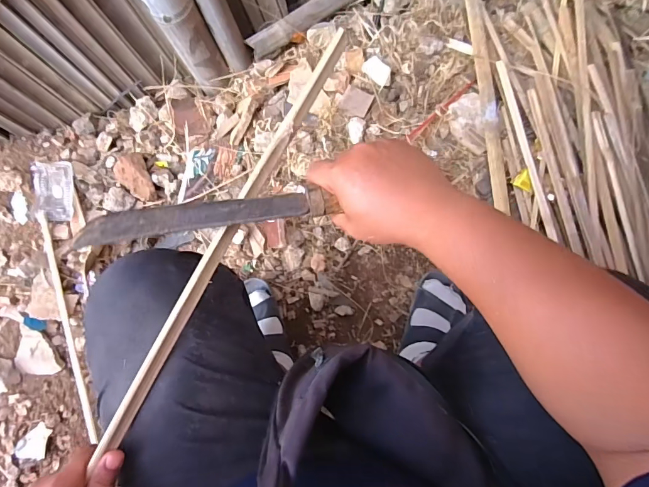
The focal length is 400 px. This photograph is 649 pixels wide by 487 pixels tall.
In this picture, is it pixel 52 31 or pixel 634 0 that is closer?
pixel 52 31

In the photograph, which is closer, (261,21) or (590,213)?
(590,213)

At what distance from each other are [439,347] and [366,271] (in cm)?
23.1

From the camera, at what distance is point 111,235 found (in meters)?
0.356

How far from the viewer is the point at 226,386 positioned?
40.1 cm

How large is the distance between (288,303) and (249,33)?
0.563 m

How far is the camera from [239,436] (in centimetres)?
39.4

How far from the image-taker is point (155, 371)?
1.213 feet

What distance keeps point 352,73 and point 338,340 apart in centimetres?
53.3

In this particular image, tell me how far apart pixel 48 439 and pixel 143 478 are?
22.56 inches

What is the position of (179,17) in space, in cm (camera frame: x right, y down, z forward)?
(-24.8, -38.5, 66.7)

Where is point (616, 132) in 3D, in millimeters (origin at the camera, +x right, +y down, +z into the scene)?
(499, -189, 713)

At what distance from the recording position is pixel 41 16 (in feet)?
2.084

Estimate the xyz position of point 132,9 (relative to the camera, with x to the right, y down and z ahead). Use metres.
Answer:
(-0.345, -0.417, 0.695)

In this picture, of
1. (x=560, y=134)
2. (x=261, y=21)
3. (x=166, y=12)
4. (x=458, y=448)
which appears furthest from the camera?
(x=261, y=21)

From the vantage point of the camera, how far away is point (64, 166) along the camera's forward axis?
0.770 metres

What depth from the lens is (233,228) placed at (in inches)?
15.07

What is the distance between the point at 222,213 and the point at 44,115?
0.688 meters

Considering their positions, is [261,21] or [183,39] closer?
[183,39]

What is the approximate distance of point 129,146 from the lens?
0.826 m

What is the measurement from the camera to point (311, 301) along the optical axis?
77.6 centimetres

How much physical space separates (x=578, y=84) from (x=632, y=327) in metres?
0.647

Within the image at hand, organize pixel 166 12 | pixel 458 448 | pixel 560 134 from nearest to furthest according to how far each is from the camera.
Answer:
pixel 458 448, pixel 166 12, pixel 560 134
